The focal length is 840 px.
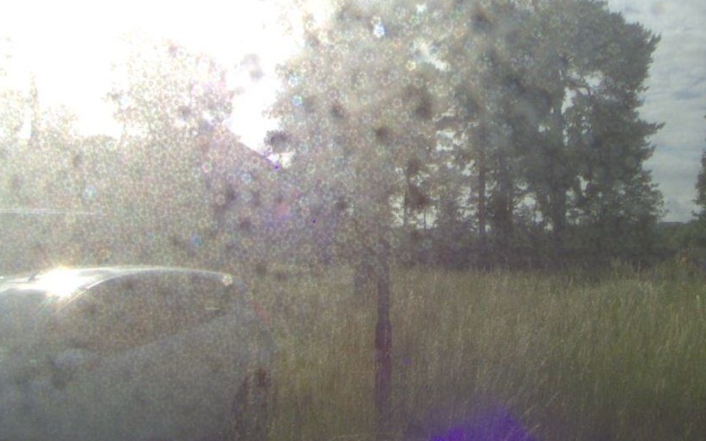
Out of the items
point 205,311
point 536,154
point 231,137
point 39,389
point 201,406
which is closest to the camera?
point 39,389

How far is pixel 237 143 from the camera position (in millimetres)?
63682

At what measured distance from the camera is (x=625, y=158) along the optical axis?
146 ft

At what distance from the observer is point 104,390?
5139 mm

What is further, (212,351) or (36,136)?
(36,136)

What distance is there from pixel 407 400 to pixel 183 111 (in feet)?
207

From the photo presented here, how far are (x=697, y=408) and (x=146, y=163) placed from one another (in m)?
66.2

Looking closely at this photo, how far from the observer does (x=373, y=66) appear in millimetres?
5148

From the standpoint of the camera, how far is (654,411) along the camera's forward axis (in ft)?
20.7

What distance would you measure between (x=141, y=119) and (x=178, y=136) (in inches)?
275

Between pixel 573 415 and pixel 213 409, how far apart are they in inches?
100

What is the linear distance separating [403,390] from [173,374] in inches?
69.3

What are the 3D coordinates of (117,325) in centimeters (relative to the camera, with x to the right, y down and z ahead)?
(-172, 74, 605)

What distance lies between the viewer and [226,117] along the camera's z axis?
63.3 metres

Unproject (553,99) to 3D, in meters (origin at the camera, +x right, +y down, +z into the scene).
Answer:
(13.30, -7.70, 56.15)

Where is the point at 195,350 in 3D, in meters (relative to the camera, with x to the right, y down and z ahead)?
(-1.13, 0.89, 5.93)

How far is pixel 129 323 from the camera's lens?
714cm

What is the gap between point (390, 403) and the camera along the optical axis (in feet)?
16.6

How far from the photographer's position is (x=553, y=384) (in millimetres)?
5310

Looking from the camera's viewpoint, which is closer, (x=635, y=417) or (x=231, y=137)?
(x=635, y=417)

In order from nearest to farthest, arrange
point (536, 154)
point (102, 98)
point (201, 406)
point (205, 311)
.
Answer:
point (201, 406) → point (205, 311) → point (536, 154) → point (102, 98)

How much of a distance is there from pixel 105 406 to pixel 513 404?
8.18 feet

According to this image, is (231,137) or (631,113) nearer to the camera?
(631,113)
